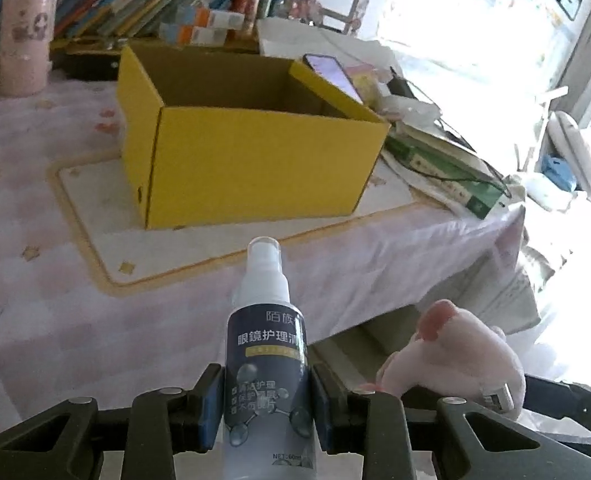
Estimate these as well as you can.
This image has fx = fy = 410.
Operator: Figure out whether the spot at 558,343 or the spot at 101,290 is nearer the camera. Tell me briefly.
Robot: The spot at 101,290 is in front.
Operator: ok so the spot at 447,179 and the spot at 67,133, which one is further away from the camera in this shot
Tell me briefly.
Robot: The spot at 447,179 sits farther back.
Operator: Work out which of the spot at 150,121 and the spot at 586,406 is closer to the camera. Tell me briefly.
Robot: The closer one is the spot at 586,406.
Operator: Range to the spot at 452,474, in centimeters? Tell me briefly.
Robot: Close to 7.0 cm.
Operator: Taking depth into account, what's the distance between the spot at 101,290 and the spot at 67,133, in centimeters? Tell me briefly.
Robot: That's roughly 27.2 cm.
Operator: Work out how far the spot at 452,474 is from the spot at 586,406. (Unit: centimeters) Tell me briefly.
Robot: I get 15.3 cm.
Operator: The spot at 150,121 is how far from the spot at 447,179, in centimeters? Tell me briefly.
Robot: Roughly 46.5 cm in a straight line.
